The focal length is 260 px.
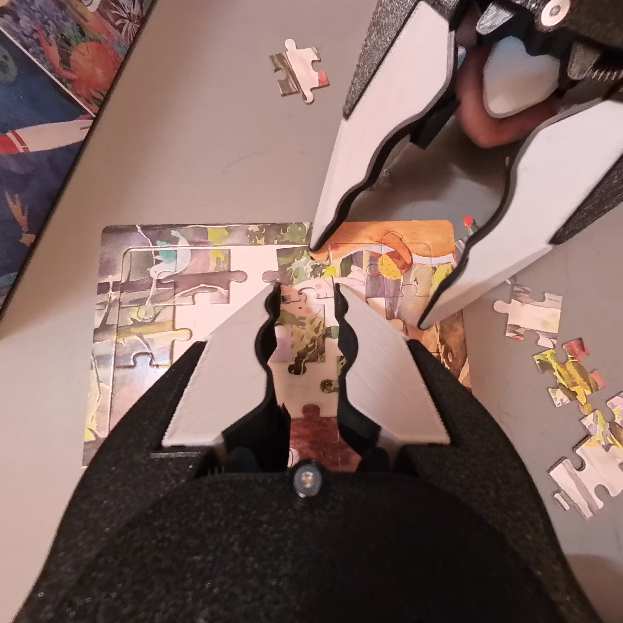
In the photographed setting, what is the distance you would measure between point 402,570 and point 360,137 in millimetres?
136

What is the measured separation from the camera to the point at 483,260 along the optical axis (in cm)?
10.8

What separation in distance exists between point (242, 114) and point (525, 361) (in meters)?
0.238

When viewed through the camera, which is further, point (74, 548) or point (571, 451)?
point (571, 451)

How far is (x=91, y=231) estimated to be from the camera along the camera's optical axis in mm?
158

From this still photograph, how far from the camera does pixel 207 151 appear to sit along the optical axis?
16.9cm

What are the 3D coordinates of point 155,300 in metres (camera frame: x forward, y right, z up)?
(0.154, -0.092, 0.006)

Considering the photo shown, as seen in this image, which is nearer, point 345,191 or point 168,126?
point 345,191

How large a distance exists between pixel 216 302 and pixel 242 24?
198mm

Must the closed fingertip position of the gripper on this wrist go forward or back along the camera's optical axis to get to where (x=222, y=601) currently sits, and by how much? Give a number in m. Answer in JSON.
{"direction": "back", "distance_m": 0.115}

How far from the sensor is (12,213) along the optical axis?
0.142m

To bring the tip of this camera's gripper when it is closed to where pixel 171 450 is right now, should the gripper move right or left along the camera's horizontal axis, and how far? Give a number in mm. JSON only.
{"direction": "left", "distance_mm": 32}

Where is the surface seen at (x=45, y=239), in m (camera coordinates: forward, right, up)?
(0.156, -0.159, 0.043)

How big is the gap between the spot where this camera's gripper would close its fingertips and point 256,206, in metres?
0.064

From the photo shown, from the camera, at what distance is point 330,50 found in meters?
0.183

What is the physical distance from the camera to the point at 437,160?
17.4 centimetres

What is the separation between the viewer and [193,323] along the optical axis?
0.502ft

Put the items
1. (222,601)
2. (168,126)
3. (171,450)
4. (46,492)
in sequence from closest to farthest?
(222,601) → (171,450) → (46,492) → (168,126)

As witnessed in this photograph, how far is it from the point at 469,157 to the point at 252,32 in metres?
0.174

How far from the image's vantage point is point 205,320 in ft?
0.504

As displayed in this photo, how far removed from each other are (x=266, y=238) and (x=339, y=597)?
0.508ft

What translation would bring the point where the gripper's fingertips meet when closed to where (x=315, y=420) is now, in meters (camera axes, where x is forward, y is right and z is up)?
(-0.005, 0.002, -0.076)

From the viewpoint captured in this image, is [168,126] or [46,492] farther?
[168,126]

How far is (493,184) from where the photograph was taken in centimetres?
17.3

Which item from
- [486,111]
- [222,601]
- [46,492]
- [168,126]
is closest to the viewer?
[222,601]

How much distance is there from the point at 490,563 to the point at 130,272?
18.9cm

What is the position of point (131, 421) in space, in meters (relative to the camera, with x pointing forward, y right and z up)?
(0.066, -0.046, -0.028)
